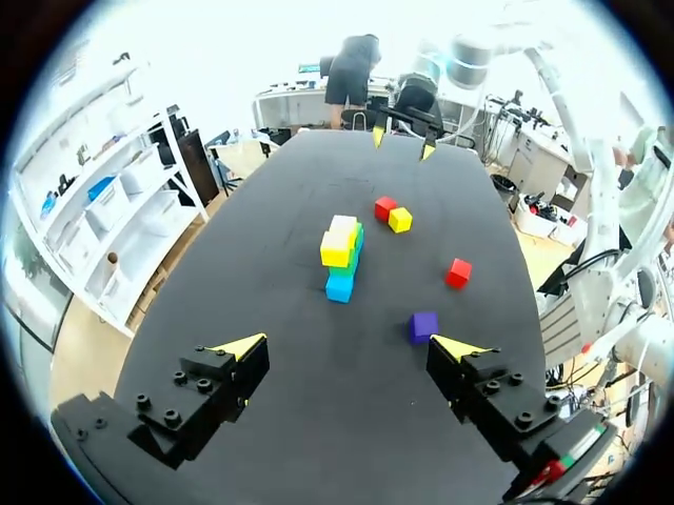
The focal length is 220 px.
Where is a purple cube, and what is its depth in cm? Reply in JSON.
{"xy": [424, 326], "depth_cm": 24.6}
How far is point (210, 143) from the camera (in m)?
1.77
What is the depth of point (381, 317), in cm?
28.8
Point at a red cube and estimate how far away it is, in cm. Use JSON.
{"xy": [457, 276], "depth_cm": 29.6}
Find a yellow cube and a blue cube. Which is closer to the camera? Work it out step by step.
Yellow cube: pixel (335, 247), depth ≈ 24.8 cm
Blue cube: pixel (340, 284), depth ≈ 28.6 cm
Comparison: 24.8 < 28.6
Closer: yellow cube
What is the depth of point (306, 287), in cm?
32.0
